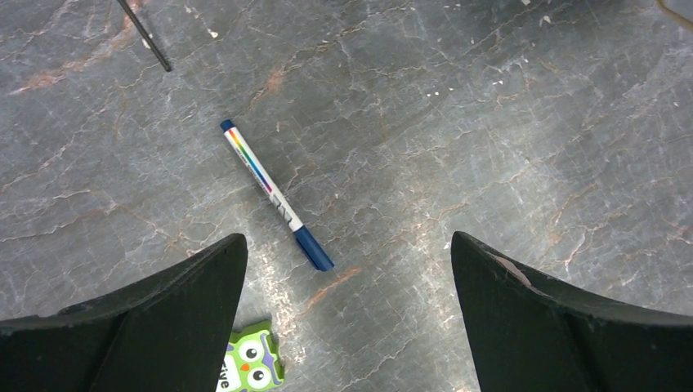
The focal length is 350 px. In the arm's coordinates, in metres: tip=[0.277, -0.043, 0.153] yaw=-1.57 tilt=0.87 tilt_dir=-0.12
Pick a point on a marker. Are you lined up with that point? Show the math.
Marker: pixel (311, 248)
Going straight down, the gripper lands at: (324, 216)
Error right in the picture ≈ -0.011 m
Error up in the picture ≈ -0.025 m
Picture right, in the arm's axes = (cos(yaw), sin(yaw)) = (cos(-1.57), sin(-1.57)) = (0.001, -1.000)
Picture up, in the arm's axes = (-sin(yaw), cos(yaw)) = (1.000, 0.001)
Move = error right × picture right + error up × picture up = -0.011 × (0.001, -1.000) + (-0.025) × (1.000, 0.001) = (-0.025, 0.011) m
Goal = tip + move = (0.277, -0.043) + (-0.025, 0.011) = (0.252, -0.032) m
Distance to move = √((-0.025)² + 0.011²) = 0.027 m
Lined up (within 0.02 m)? 0.027 ≥ 0.02, so no
